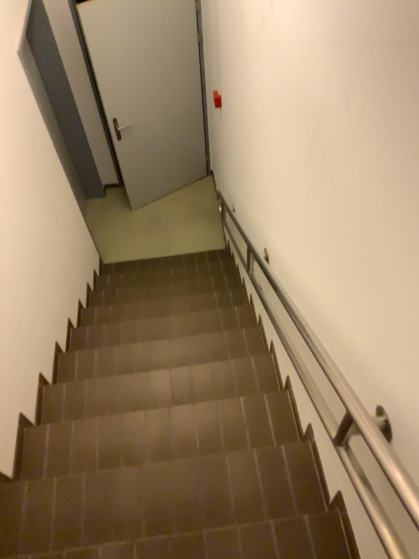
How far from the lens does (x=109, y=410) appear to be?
2.18m

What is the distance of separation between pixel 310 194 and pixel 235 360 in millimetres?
1302

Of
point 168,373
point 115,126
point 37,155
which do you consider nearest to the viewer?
point 168,373

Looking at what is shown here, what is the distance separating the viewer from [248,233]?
276cm

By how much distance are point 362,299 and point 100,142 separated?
3.84 metres

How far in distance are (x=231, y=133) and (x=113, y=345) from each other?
1.51m

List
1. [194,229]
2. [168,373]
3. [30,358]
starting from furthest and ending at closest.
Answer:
[194,229] → [168,373] → [30,358]

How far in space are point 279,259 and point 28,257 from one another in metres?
1.27

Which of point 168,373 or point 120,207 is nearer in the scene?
point 168,373

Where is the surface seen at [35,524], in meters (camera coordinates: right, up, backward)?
(-0.59, -0.86, -1.58)

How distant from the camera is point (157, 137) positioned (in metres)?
4.31

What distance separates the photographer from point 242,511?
159 cm

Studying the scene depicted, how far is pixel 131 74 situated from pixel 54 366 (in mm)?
2422

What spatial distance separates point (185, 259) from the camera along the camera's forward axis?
4.11 metres

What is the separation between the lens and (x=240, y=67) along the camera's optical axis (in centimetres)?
223

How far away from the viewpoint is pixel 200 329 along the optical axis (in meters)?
2.84

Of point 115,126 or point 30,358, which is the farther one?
point 115,126

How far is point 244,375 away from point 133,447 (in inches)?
25.1

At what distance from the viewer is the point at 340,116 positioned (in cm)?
100

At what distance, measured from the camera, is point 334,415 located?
127 centimetres

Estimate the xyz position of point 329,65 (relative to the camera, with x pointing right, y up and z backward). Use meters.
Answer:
(0.27, 0.46, -1.02)

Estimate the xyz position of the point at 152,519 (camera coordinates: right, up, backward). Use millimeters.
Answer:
(-188, -828, -1558)

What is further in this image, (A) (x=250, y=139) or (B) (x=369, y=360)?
(A) (x=250, y=139)
